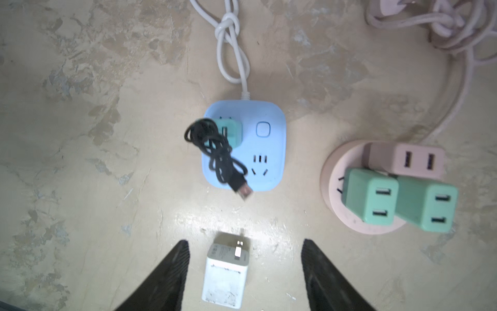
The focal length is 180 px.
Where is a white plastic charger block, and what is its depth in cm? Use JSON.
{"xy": [224, 280], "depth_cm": 21.8}
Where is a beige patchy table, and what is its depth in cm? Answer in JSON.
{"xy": [80, 188], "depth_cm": 25.9}
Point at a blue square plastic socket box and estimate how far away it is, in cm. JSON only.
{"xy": [271, 150], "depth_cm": 20.1}
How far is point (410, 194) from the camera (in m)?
0.161
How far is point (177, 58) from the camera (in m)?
0.229
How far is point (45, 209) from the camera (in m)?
0.267
